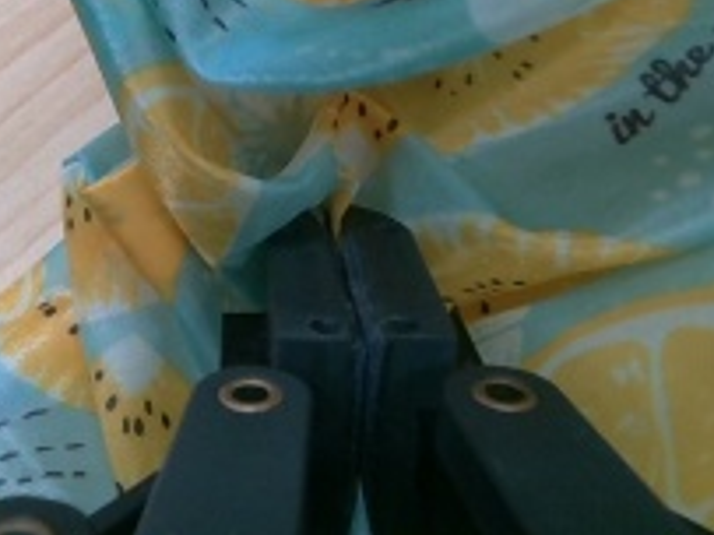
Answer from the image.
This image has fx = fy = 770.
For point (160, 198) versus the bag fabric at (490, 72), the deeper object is the bag fabric at (490, 72).
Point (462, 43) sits 11.3cm from the camera.
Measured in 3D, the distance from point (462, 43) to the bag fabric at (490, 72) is 0.8cm.
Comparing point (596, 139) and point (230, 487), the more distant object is point (596, 139).
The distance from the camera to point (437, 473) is 8.1cm.
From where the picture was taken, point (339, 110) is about 9.6cm away.
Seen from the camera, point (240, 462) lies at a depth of 6.3cm.
